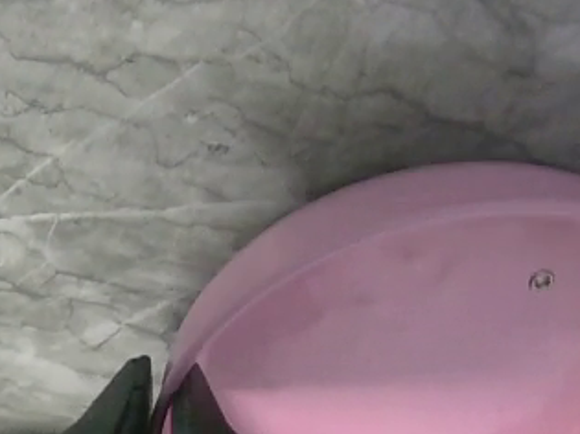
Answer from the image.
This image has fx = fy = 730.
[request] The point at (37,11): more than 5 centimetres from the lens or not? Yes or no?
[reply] yes
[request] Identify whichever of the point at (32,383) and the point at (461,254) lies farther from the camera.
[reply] the point at (32,383)
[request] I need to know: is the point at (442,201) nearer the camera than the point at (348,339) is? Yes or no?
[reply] yes
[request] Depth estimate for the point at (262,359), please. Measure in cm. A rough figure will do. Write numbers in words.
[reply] fifteen centimetres
